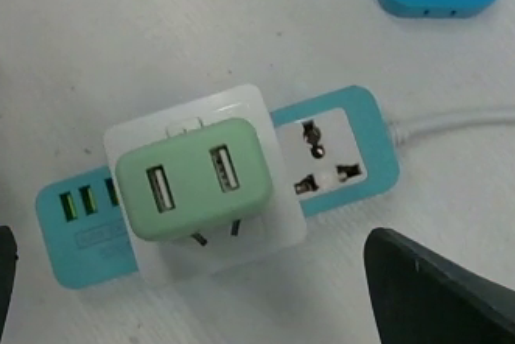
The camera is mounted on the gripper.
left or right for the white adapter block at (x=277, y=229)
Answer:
Right
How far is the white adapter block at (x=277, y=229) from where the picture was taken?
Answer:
22.5cm
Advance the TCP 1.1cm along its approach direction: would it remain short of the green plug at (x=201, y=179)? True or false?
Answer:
True
